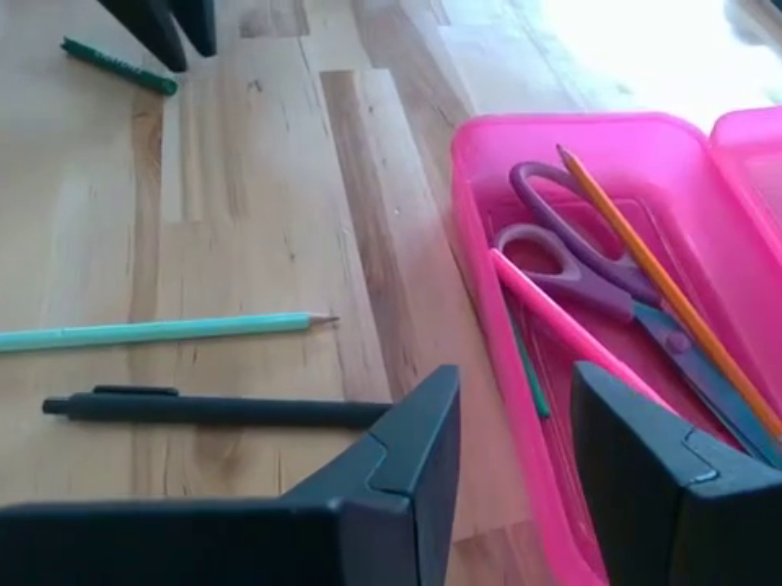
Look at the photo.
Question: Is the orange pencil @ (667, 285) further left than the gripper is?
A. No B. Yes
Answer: A.

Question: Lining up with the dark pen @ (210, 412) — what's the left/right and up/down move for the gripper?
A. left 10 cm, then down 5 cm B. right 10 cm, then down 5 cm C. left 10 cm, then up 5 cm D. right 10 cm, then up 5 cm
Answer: A.

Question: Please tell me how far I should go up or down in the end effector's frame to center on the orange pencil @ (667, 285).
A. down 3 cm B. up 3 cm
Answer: A.

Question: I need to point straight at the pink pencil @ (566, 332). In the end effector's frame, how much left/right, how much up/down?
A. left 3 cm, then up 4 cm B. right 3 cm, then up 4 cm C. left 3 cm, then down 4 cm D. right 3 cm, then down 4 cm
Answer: D.

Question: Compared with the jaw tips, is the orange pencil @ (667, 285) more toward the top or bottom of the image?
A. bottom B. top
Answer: B.

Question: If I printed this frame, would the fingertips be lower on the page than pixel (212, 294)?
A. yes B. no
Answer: A.

